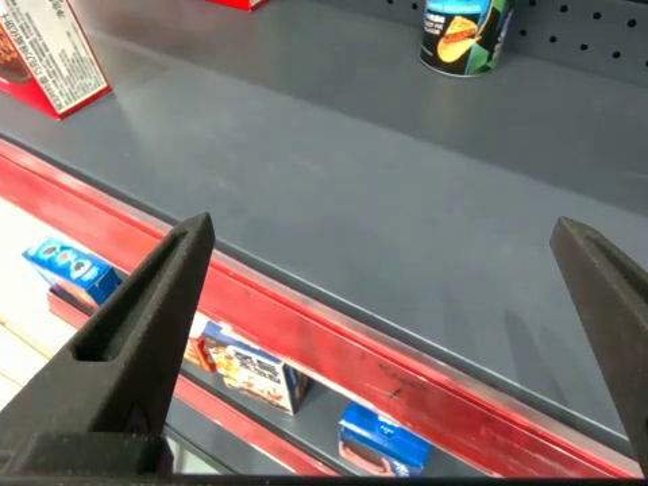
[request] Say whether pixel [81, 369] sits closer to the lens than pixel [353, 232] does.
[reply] Yep.
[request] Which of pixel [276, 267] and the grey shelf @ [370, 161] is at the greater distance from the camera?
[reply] grey shelf @ [370, 161]
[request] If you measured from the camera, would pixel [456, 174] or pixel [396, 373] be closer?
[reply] pixel [396, 373]
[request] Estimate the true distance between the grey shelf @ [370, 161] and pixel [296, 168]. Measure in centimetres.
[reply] 5.2
